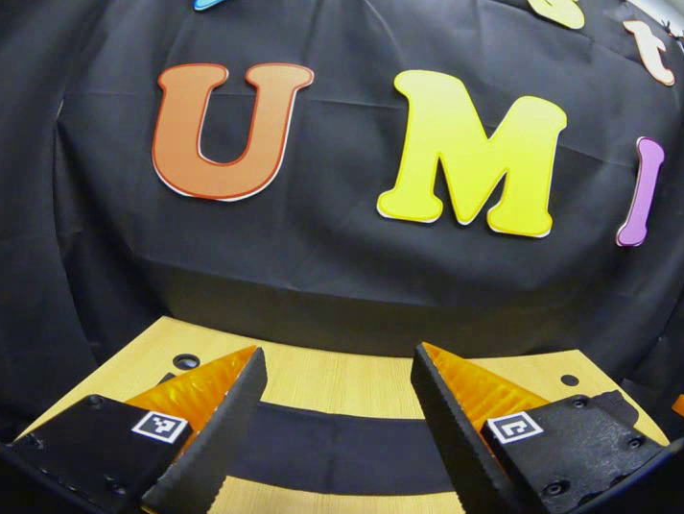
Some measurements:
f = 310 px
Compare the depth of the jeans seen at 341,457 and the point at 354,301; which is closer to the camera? Going with the jeans seen at 341,457.
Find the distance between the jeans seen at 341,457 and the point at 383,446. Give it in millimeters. Close to 71 mm.
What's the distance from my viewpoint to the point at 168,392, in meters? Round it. The camera is 0.09 m from the point at 168,392.
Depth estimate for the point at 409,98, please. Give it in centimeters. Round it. Estimated at 45 cm.
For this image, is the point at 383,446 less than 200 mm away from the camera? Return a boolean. False
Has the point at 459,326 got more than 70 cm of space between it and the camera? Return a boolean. False
